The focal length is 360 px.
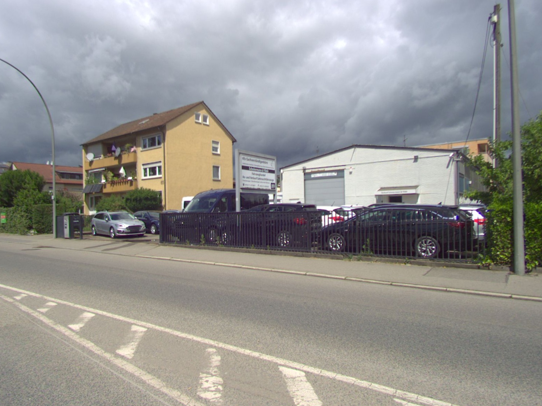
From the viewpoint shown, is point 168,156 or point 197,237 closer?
point 197,237

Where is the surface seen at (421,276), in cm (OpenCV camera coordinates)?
(328, 157, 833)

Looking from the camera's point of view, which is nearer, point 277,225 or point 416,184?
point 277,225

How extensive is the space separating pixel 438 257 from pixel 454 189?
68.4 ft

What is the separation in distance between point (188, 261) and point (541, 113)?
10.1 metres

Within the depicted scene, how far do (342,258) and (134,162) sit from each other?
29486 mm

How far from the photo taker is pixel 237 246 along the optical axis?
12.8 metres

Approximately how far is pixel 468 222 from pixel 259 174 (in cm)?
780

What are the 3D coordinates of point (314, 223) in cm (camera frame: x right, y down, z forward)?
(130, 62, 1131)

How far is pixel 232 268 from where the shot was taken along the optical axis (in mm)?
10054

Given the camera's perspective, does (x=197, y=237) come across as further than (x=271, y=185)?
No

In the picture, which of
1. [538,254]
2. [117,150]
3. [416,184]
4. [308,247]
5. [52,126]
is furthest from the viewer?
[117,150]

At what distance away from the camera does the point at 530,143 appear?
978 cm

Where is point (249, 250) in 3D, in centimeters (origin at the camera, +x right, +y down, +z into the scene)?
(-75, 160, 1248)

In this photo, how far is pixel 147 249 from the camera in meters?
14.3

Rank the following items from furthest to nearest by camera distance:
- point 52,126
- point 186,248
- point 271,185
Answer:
point 52,126, point 271,185, point 186,248

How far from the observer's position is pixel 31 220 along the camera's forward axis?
23532 millimetres

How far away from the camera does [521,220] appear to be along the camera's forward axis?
27.5 ft

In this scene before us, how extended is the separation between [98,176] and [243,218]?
32256 mm

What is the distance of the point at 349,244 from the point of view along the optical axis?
11.6 m

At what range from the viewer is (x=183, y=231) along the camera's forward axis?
48.4ft

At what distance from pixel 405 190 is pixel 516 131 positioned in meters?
19.1

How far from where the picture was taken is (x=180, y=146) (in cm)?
3432
